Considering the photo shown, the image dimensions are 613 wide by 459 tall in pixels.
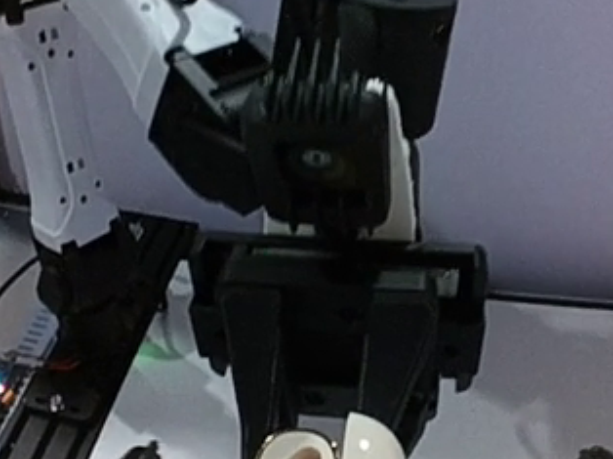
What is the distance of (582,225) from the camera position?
0.732 m

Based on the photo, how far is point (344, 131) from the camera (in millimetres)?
159

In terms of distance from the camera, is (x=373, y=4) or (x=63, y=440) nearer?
(x=373, y=4)

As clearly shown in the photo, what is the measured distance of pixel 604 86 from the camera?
24.91 inches

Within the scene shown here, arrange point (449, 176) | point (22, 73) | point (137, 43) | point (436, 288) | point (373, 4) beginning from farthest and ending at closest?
point (449, 176) → point (22, 73) → point (137, 43) → point (373, 4) → point (436, 288)

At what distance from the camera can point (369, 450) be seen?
0.152 m

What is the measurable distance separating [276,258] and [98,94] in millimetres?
611

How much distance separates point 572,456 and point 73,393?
1.516 ft

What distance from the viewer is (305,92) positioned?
0.525 ft

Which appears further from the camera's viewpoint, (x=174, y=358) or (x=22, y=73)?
(x=174, y=358)

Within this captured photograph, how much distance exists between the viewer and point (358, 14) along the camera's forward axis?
0.238 meters

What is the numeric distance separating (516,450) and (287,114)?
0.510m

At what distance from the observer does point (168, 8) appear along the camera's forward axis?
345mm

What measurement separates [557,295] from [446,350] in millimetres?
631

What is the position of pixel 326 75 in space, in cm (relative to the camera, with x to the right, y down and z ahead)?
(0.5, -3.8, 16.1)

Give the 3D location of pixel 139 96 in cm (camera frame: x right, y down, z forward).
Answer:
(-8.8, -6.8, 33.9)

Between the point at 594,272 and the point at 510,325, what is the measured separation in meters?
0.148

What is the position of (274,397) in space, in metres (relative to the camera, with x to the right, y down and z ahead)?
(-0.010, 0.050, 0.196)

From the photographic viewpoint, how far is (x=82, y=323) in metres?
0.597

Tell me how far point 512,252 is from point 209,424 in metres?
0.405

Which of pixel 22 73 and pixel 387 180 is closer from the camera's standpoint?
pixel 387 180

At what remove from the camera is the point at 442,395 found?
2.052ft

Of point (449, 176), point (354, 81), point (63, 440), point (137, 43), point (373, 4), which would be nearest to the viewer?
point (354, 81)
